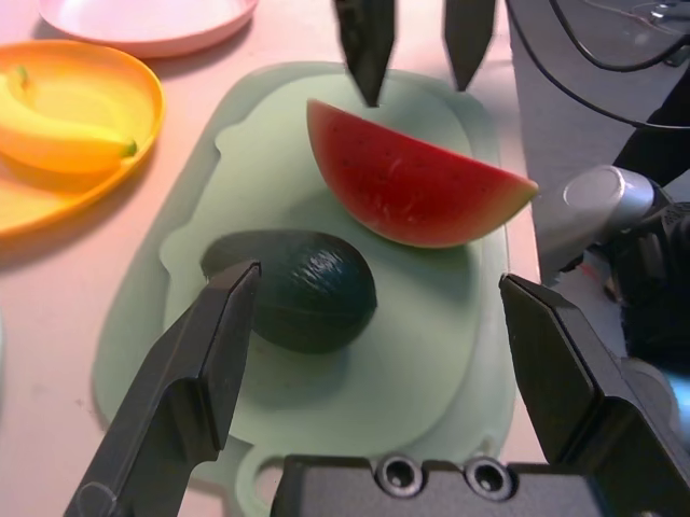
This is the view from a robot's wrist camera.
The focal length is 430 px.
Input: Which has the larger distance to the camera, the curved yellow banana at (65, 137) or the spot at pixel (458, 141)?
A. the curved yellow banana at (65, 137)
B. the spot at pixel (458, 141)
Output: B.
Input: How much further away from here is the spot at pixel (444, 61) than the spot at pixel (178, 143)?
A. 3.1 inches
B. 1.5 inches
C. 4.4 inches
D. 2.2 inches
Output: A.
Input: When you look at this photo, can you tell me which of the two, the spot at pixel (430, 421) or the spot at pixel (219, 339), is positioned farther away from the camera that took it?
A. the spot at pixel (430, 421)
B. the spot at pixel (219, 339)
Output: A.
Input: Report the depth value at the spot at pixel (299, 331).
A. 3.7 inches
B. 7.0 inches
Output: B.
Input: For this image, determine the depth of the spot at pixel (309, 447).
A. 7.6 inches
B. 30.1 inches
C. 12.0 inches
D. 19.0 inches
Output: A.
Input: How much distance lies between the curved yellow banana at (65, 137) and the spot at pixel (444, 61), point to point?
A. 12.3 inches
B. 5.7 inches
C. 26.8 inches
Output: A.
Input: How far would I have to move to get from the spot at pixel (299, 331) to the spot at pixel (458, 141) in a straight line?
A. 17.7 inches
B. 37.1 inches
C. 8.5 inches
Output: C.
